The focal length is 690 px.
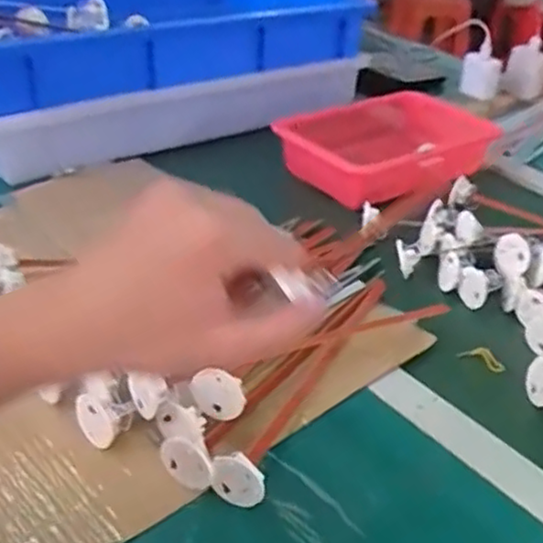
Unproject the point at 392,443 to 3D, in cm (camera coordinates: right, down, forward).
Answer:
(8.5, 12.1, 46.6)

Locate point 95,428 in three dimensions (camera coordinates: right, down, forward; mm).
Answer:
(-117, 106, 460)

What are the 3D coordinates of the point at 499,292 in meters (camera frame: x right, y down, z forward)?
(0.219, 0.020, 0.645)

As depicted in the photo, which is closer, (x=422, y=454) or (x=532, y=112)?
(x=422, y=454)

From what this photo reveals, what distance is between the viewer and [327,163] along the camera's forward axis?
2.634ft

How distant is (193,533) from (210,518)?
1.5cm

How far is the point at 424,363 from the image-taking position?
0.571 m

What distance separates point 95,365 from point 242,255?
0.280 feet

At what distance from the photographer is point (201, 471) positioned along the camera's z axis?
0.424 m

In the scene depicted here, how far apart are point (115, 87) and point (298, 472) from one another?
542mm

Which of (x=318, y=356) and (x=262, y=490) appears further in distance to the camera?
(x=318, y=356)

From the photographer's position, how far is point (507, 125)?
3.110 ft

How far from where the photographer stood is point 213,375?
45.1 cm

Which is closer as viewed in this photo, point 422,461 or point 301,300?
point 301,300

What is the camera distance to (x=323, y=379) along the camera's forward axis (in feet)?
1.708

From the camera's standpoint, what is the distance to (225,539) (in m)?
0.409

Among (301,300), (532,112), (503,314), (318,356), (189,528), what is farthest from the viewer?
(532,112)

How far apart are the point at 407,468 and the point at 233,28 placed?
58.9 cm

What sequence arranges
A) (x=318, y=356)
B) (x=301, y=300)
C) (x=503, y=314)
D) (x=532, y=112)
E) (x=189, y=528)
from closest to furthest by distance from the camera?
(x=301, y=300) → (x=189, y=528) → (x=318, y=356) → (x=503, y=314) → (x=532, y=112)

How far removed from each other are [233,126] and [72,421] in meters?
0.516

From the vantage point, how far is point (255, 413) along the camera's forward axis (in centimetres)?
47.7

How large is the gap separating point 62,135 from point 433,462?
1.699 ft

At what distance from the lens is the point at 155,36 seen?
776mm
